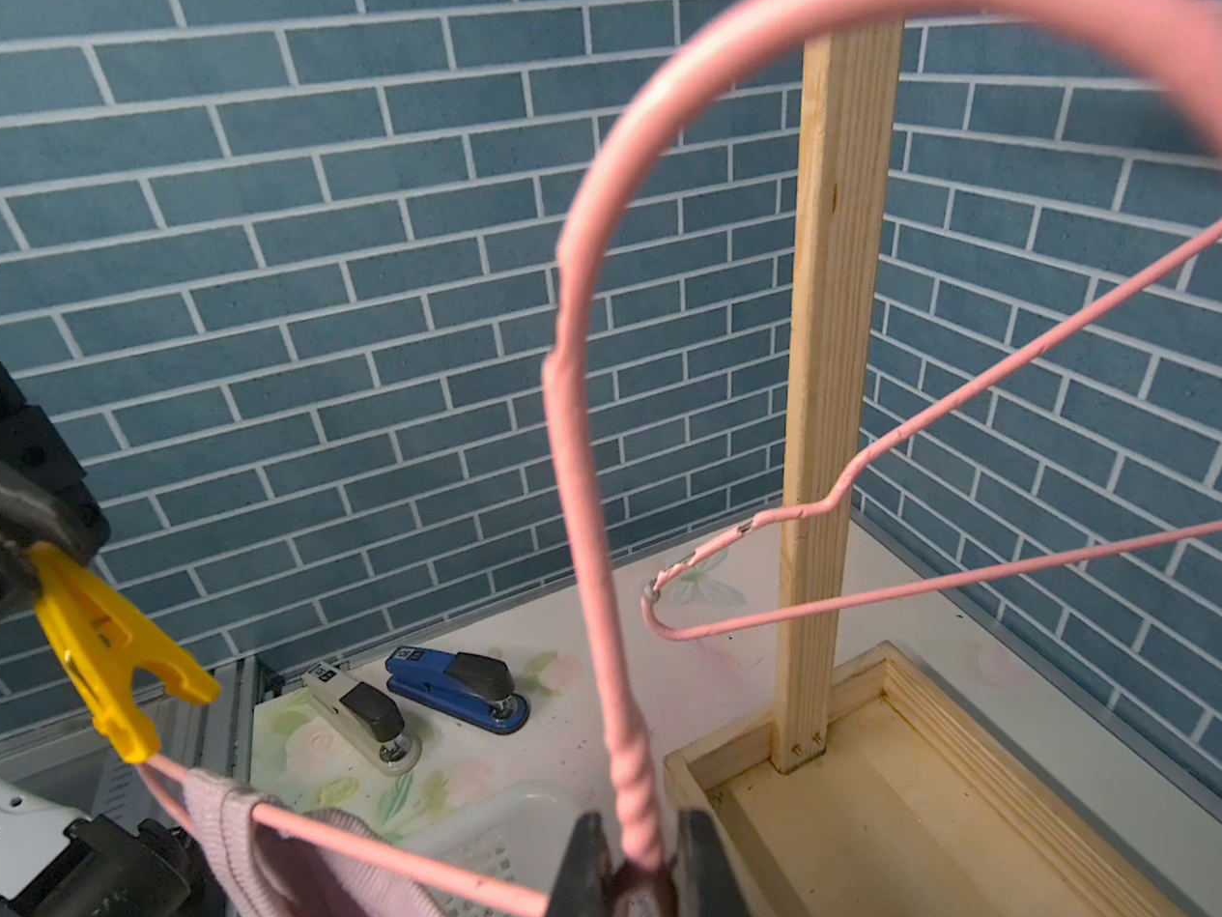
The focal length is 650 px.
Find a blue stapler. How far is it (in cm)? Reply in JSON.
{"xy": [455, 681], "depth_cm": 61.4}
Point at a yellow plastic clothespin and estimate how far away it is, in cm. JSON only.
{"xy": [107, 642], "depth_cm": 17.1}
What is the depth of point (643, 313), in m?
0.74
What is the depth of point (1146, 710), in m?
0.59
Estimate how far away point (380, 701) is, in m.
0.58
